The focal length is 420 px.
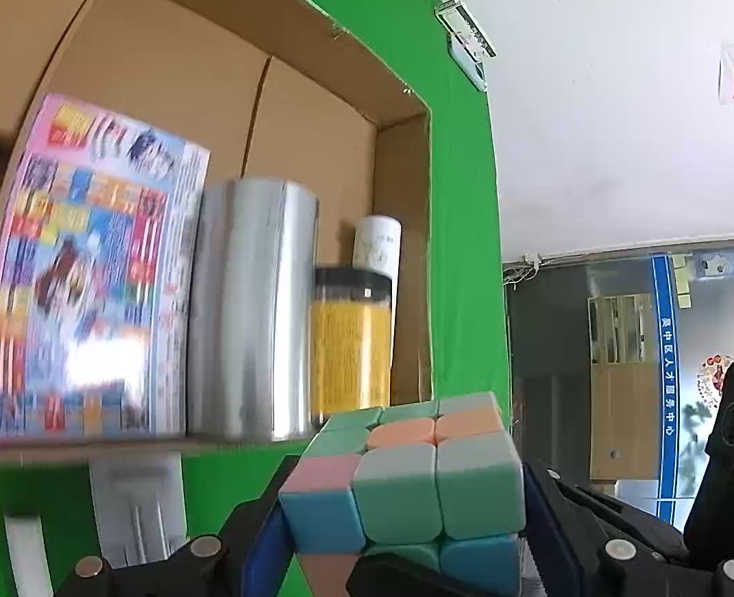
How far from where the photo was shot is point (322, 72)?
0.367 meters

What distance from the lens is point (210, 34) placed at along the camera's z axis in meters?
0.279

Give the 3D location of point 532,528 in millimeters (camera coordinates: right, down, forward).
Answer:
(38, 52, 81)

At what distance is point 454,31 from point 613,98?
0.607 m

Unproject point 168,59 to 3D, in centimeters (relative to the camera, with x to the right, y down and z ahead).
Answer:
(-14.8, -17.8, 25.1)

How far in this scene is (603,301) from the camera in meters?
2.173

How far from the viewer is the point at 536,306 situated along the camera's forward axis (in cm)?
243.1

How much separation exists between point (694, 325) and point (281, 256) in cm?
240.5

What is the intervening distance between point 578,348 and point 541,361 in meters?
0.248

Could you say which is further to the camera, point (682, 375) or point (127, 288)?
point (682, 375)

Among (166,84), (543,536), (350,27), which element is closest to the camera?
(543,536)

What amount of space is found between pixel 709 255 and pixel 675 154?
103.1 centimetres

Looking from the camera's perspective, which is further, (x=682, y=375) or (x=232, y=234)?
(x=682, y=375)

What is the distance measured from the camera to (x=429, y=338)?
381 mm

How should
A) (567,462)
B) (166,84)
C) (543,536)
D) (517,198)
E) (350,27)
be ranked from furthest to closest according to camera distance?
(567,462) → (517,198) → (350,27) → (166,84) → (543,536)

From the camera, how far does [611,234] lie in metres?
1.927

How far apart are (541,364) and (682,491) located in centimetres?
116.8

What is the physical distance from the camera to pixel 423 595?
79 mm

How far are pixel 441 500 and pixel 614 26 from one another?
110.5 cm

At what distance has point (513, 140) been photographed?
50.53 inches

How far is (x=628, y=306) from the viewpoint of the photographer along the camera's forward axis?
6.805 ft

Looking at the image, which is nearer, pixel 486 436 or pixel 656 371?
pixel 486 436

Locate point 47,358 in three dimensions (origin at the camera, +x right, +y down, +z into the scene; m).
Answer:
(-0.148, 0.022, 0.153)
